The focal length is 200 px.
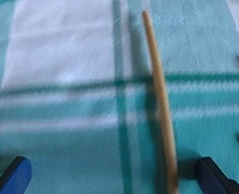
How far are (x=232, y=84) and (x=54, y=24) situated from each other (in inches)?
5.23

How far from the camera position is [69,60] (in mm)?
122

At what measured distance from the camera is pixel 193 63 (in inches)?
4.87

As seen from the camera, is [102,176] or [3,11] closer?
[102,176]

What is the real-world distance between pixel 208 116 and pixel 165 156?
3.8 centimetres

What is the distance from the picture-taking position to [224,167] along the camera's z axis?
0.109m

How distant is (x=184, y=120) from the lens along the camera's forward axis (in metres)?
0.116

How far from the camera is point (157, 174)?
0.108m

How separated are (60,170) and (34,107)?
43 millimetres

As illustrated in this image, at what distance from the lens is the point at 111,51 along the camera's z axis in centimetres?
12.4

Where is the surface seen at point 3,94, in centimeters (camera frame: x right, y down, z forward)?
(-7.8, -0.2, 11.6)

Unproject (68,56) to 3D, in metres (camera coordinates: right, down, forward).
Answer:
(-0.033, -0.026, 0.122)

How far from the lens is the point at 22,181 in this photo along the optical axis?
9.5 centimetres

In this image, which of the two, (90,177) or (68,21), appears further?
(68,21)

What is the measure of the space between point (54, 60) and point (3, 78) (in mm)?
39

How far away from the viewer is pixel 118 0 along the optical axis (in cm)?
13.3

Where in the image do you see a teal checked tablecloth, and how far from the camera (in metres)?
[64, 36], 0.126 metres
